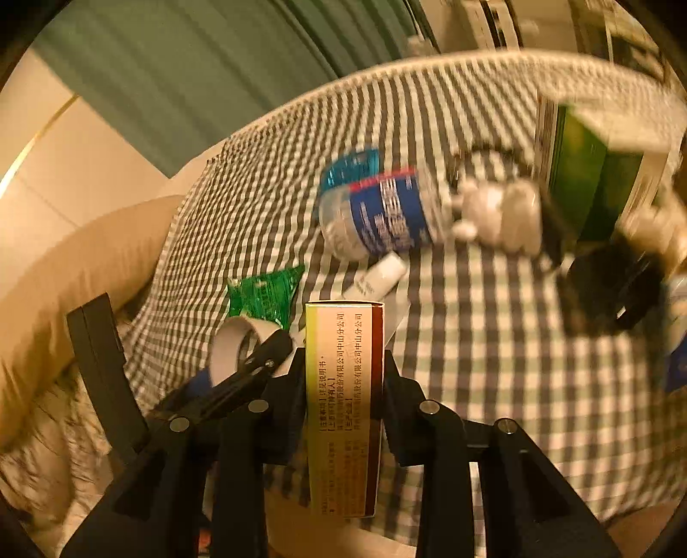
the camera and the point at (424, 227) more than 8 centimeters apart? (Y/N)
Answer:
Y
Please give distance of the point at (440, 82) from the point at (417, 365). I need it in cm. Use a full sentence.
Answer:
Going straight from the point at (440, 82) to the point at (417, 365) covers 39.0 centimeters.
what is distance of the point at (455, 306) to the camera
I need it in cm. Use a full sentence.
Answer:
Relative to the camera, the point at (455, 306) sits at a depth of 17.5 centimeters.
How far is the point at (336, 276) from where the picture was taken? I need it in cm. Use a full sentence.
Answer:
The distance from the camera to the point at (336, 276) is 23.2 centimeters.
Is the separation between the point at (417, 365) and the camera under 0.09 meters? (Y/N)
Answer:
N
